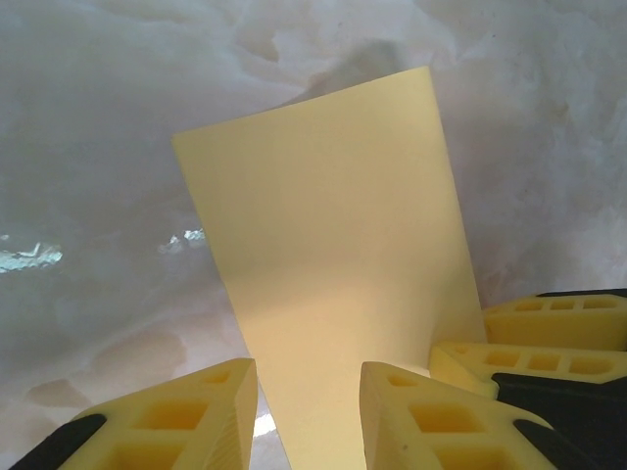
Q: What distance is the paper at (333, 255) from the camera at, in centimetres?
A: 13.3 cm
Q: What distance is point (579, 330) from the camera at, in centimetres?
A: 13.4 cm
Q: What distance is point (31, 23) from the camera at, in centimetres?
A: 9.5 cm
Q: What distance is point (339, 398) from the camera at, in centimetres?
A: 13.8 cm
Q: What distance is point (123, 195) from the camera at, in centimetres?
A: 10.7 cm
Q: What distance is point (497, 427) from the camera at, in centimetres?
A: 6.1 cm
